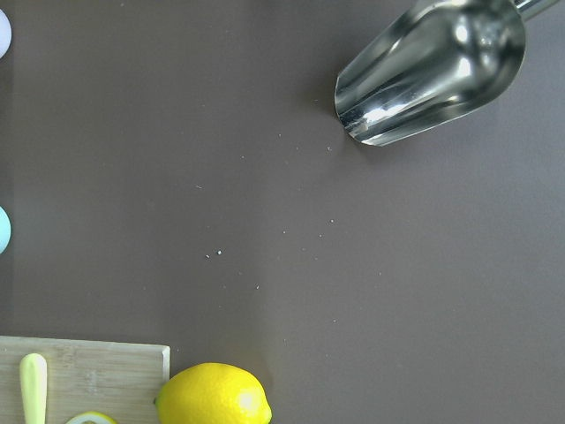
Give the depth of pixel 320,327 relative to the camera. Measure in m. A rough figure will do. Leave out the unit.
0.36
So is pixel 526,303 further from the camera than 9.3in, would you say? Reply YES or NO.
YES.
